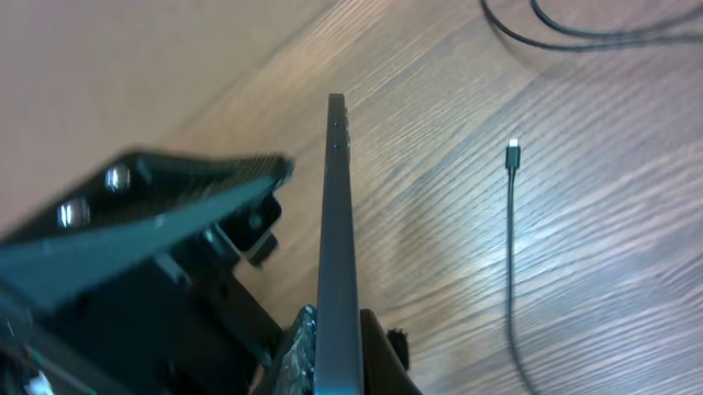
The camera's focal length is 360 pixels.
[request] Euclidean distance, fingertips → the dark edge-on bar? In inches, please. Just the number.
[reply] 1.2
